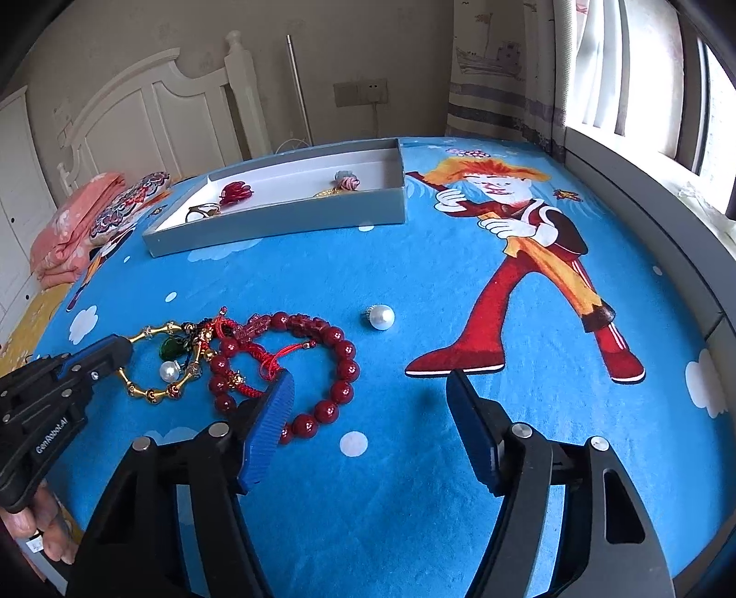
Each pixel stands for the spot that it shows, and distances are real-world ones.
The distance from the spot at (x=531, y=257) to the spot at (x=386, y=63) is 0.883 meters.
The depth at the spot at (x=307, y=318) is 0.160 meters.
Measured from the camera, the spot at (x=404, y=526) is 0.089 meters away.
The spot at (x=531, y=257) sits 0.187 meters from the camera.
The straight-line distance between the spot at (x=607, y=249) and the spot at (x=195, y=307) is 0.355 meters.
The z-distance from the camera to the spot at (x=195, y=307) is 0.194 meters.
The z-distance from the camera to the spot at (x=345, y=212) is 0.223 meters.
